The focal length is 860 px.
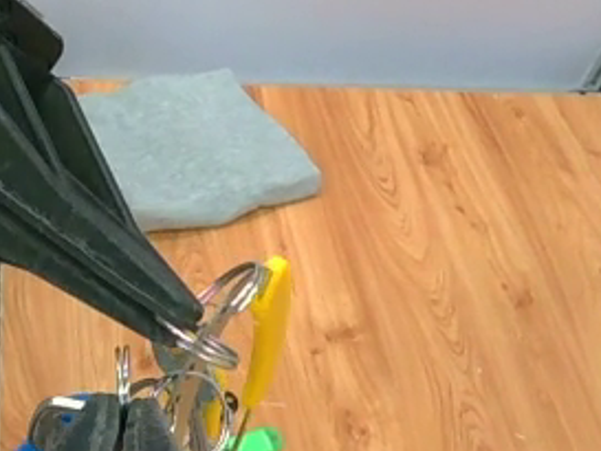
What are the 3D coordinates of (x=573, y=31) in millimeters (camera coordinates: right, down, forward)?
(304, -217, 1055)

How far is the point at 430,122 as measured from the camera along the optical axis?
95.4 centimetres

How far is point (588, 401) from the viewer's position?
2.448ft

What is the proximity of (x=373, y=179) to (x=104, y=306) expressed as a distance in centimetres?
70.4

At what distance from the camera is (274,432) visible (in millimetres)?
649

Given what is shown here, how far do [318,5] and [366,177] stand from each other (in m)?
0.206

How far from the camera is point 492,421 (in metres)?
0.709

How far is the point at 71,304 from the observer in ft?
2.243

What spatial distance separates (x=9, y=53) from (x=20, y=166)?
48 millimetres

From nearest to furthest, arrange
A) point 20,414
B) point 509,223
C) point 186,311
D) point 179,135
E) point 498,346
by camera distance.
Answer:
point 186,311 → point 20,414 → point 498,346 → point 179,135 → point 509,223

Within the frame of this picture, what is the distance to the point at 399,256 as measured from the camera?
80.9cm

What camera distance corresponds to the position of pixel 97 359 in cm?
65.5

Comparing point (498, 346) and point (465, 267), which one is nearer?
point (498, 346)

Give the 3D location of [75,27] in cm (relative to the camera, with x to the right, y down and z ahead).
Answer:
(-23.6, -20.8, 89.6)

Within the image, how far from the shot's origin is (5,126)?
164 millimetres

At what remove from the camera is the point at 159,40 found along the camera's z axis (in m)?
0.932

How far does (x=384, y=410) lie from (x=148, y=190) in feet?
0.909

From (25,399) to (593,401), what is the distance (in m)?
0.467

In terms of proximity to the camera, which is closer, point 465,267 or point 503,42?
point 465,267

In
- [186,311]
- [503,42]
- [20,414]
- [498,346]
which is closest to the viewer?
[186,311]

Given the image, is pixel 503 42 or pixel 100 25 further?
pixel 503 42

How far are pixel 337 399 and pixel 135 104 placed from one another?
35.2 centimetres

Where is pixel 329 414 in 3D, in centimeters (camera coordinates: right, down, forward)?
(2.2, 14.9, 67.5)
